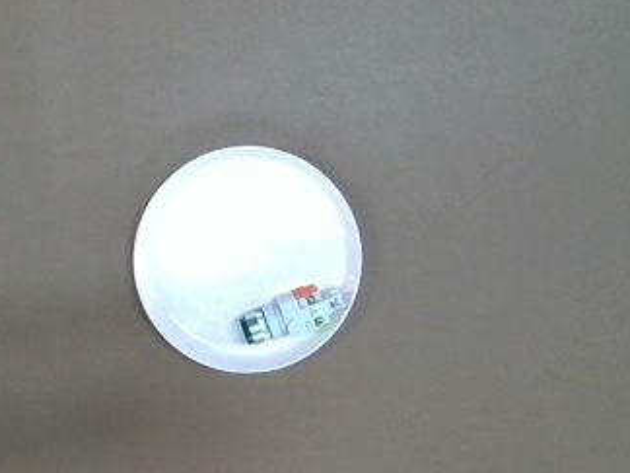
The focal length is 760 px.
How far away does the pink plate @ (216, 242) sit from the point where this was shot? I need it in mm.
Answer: 618 mm
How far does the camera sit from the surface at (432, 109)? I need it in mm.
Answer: 634 mm
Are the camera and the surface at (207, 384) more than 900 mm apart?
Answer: no
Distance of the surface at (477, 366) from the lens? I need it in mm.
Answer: 658 mm
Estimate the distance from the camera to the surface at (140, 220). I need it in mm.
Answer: 610 mm
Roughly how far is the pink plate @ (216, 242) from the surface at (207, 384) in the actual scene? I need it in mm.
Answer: 121 mm
